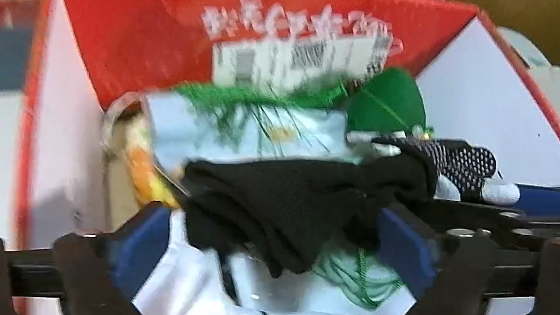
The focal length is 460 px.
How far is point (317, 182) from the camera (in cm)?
18.9
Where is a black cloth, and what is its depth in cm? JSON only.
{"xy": [276, 207], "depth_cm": 17.8}
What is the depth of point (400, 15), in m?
0.313
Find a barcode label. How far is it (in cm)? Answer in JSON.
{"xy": [307, 56], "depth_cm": 31.8}
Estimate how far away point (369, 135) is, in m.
0.284
